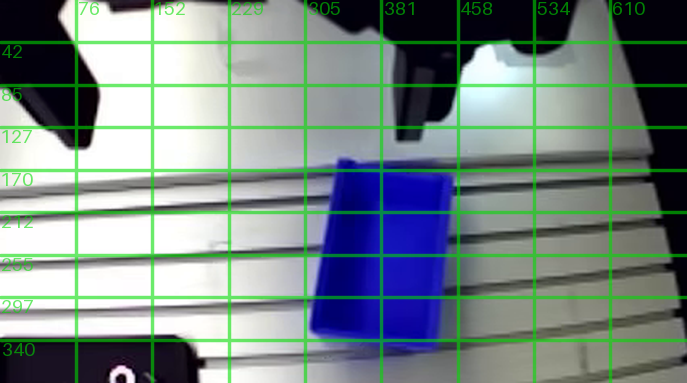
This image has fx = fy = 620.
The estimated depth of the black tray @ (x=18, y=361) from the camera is fifty-two centimetres.
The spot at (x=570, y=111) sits sixty-three centimetres from the camera.
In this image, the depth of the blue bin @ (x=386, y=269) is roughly fifty-seven centimetres.
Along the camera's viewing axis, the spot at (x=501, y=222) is fifty-nine centimetres out.
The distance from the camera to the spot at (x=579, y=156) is sixty-two centimetres.
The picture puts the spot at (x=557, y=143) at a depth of sixty-two centimetres.
